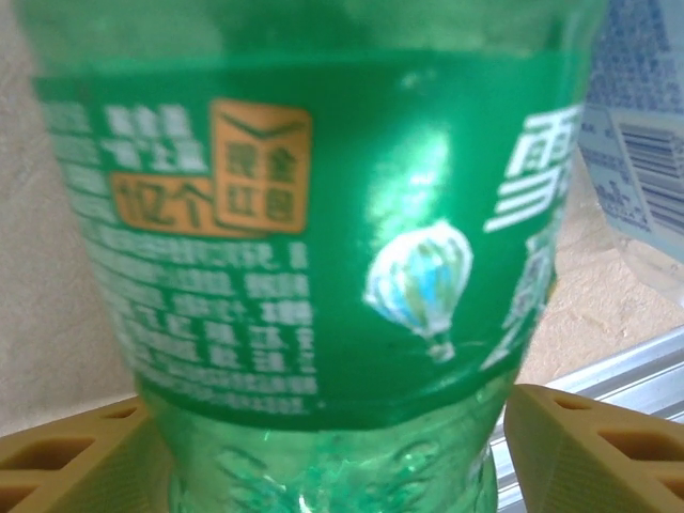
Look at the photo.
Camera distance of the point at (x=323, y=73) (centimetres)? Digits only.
4.5
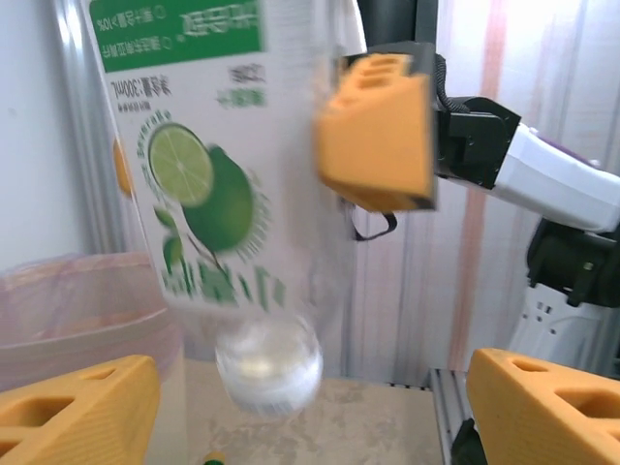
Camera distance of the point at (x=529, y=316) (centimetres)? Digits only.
41.7
